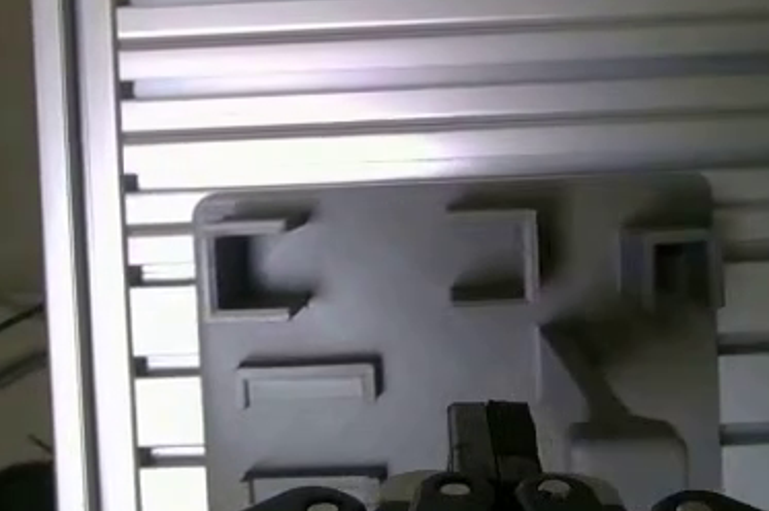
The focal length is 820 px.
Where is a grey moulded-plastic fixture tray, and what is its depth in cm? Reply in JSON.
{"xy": [372, 308], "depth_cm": 33.9}
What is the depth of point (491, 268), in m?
0.338
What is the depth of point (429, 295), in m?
0.339
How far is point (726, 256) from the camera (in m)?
0.344
